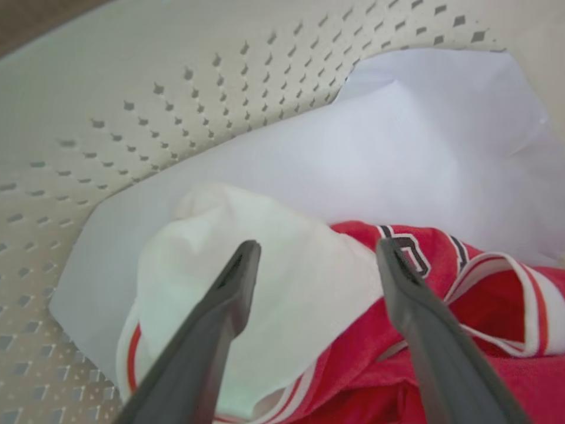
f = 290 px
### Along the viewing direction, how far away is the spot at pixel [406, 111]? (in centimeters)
about 18.4cm

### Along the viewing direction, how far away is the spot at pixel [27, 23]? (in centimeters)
about 7.7cm

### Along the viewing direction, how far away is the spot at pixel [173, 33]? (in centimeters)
about 10.5cm

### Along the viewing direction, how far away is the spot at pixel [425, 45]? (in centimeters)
about 16.2cm

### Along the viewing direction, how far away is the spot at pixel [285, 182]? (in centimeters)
about 18.3cm

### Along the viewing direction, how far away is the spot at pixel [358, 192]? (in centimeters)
about 18.8cm

